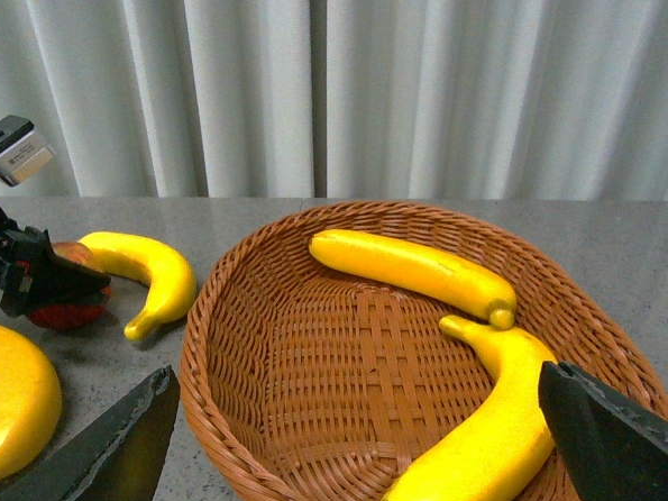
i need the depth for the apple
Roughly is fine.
36 cm
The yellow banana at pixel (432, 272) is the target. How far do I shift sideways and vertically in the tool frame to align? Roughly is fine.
Right: 9 cm, then down: 11 cm
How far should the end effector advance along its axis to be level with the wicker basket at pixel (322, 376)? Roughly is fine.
16 cm
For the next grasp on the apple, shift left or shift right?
Left
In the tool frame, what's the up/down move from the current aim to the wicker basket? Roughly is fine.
Down: 15 cm
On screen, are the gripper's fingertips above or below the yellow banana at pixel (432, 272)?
Below
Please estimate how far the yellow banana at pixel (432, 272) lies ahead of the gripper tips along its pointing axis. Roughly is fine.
25 cm
